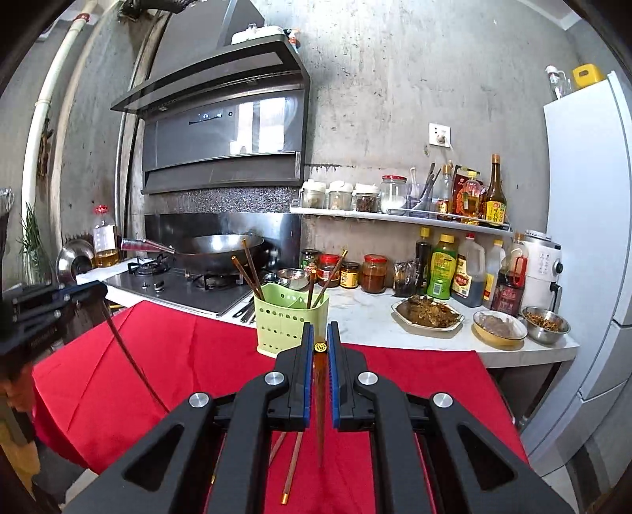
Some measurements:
Q1. Guess how far the spot at pixel [444, 223] is from the lens. (Unit: cm)
A1. 70.8 centimetres.

Q2. Estimate the distance that separates the holder at [290, 320] and the spot at pixel [444, 223]. (Unit: cm)
A2. 58.4 centimetres.

Q3. Does the camera see the holder at [290, 320] at a greater distance than the spot at pixel [153, 263]? Return a boolean.
A3. False

Q4. checking depth order, the spot at pixel [335, 306] or the spot at pixel [373, 224] nearer the camera?
A4. The spot at pixel [335, 306].

Q5. What's the distance from my viewpoint to the spot at pixel [340, 178], in cm?
A5. 86.4 centimetres.

Q6. As seen in the photo, which lies farther from the camera: the spot at pixel [353, 380] or the spot at pixel [369, 200]?
A6. The spot at pixel [369, 200].

Q7. How far apart are the spot at pixel [153, 263] and the spot at pixel [373, 224] in real space, point to point, in cm?
A7. 97.2 centimetres.

